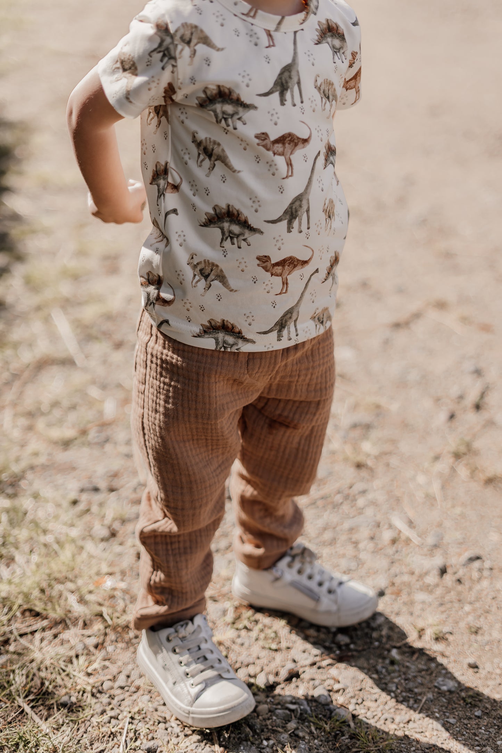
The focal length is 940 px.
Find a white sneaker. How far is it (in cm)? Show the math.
Pixel: (305, 590)
Opposite edges: (235, 574), (376, 605)
Span in pixels = √((376 − 235)² + (605 − 574)²) = 144 px
True span ≈ 17.2 cm
Distance = focal length × true span ÷ span in pixels = 940 × 17.2 ÷ 144 = 112.3 cm
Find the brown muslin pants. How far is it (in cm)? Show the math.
Pixel: (206, 450)
Opposite edges: (161, 624), (258, 353)
Span in pixels = √((258 − 161)² + (624 − 353)²) = 288 px
True span ≈ 28.8 cm
Distance = focal length × true span ÷ span in pixels = 940 × 28.8 ÷ 288 = 94.0 cm
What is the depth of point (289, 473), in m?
1.008
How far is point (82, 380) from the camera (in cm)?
152.1
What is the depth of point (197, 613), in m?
1.032
